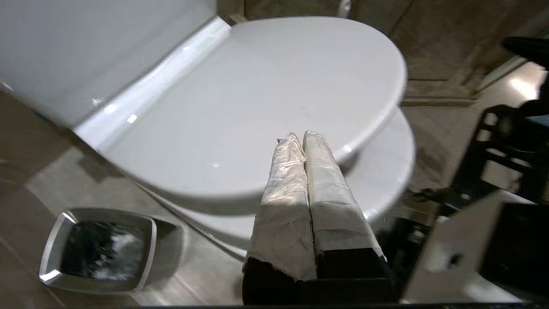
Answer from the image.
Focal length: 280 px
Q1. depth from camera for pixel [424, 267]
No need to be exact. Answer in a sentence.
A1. Judging by eye, pixel [424, 267] is 49 cm from the camera.

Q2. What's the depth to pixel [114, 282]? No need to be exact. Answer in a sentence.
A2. In this image, the depth of pixel [114, 282] is roughly 61 cm.

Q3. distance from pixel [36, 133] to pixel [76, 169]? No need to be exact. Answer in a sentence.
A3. The straight-line distance between pixel [36, 133] and pixel [76, 169] is 19 cm.

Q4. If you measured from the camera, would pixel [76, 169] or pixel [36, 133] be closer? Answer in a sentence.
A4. Of pixel [76, 169] and pixel [36, 133], the shallower in depth is pixel [36, 133].

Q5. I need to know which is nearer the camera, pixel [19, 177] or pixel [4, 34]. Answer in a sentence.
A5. In the comparison between pixel [19, 177] and pixel [4, 34], the closer to the camera is pixel [4, 34].

